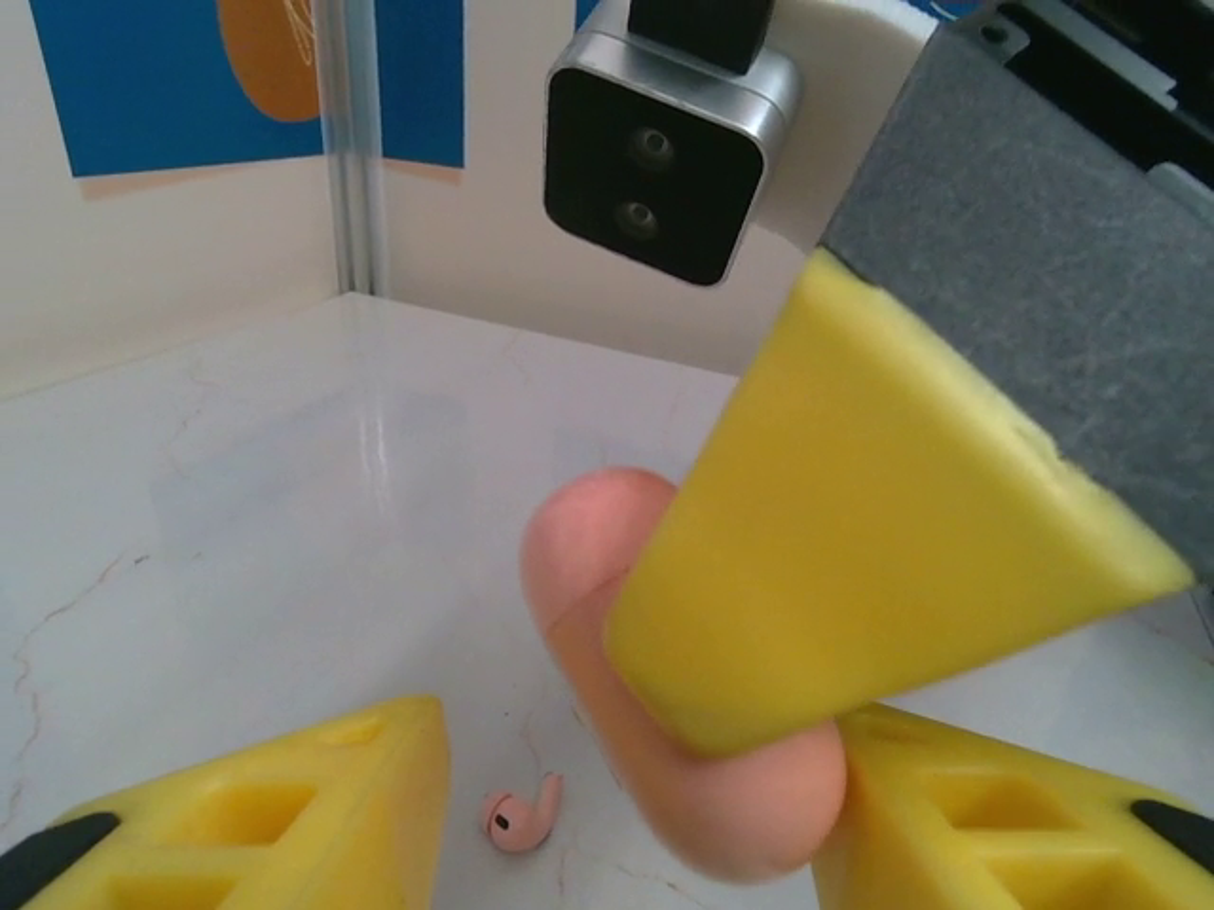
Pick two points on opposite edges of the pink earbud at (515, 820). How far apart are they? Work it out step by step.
True size ≈ 2.5 cm
Opposite edges: (484, 832), (557, 806)
Size in pixels = √((557 − 484)² + (832 − 806)²) = 77 px
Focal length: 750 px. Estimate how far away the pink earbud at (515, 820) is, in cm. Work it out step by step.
Depth = focal length × true size ÷ size in pixels = 750 × 2.5 ÷ 77 = 24.4 cm
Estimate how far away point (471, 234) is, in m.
0.745
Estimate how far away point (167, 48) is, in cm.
56.4
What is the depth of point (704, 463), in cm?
6.2
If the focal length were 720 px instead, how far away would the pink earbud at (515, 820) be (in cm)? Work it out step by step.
Depth = focal length × true size ÷ size in pixels = 720 × 2.5 ÷ 77 = 23.4 cm
